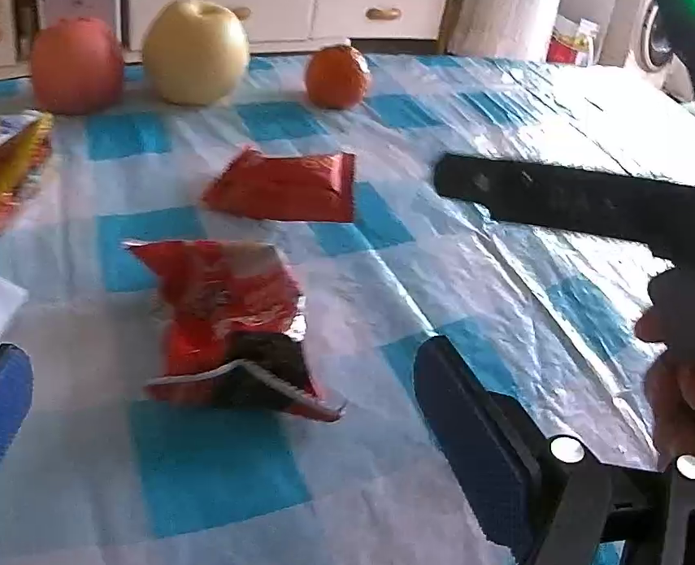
[request] Tell me the distance between the surface at (166, 215) and the surface at (365, 269).
[reply] Approx. 10.9 centimeters.
[request] Under 36 centimeters from the camera, the surface at (166, 215)? Answer yes or no.
[reply] Yes.
[request] Find the depth of the surface at (181, 105).
[reply] Approx. 33.6 centimeters.
[request] How far apart are the surface at (181, 105) and the surface at (380, 27) in real space, point to point?
[reply] Approx. 138.0 centimeters.
[request] Which of the surface at (365, 269) and the surface at (345, 459) is at the front, depth-wise?
[reply] The surface at (345, 459).
[request] How much distance separates the camera from the surface at (312, 447)?
[reply] Approx. 18.3 centimeters.
[request] Camera distance of the surface at (380, 27)?
[reply] Approx. 149.9 centimeters.
